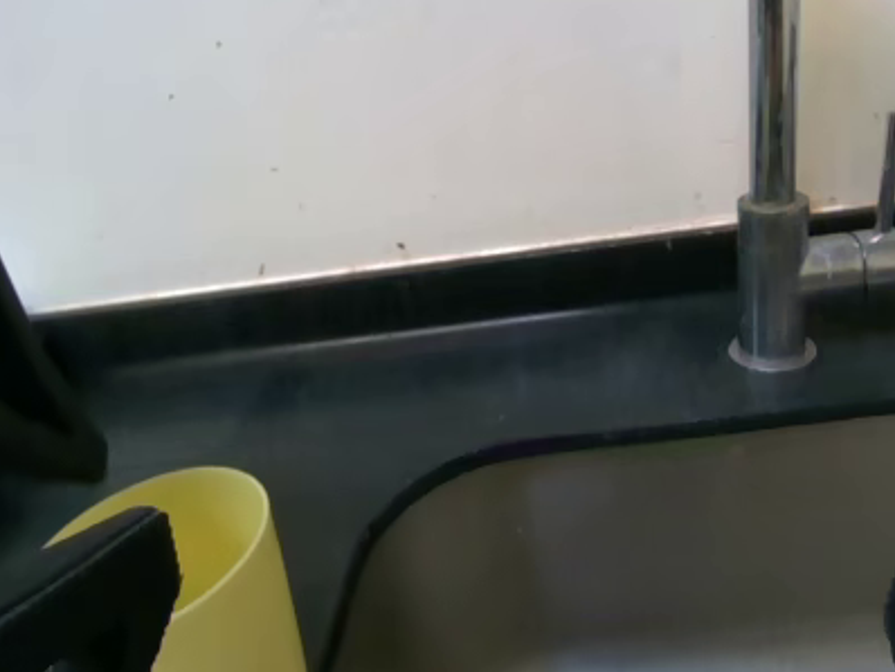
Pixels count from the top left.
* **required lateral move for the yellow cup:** left
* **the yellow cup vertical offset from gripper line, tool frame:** 0.125m down
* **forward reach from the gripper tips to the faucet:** 0.291m
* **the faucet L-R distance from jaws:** 0.137m to the right
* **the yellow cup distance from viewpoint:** 0.224m
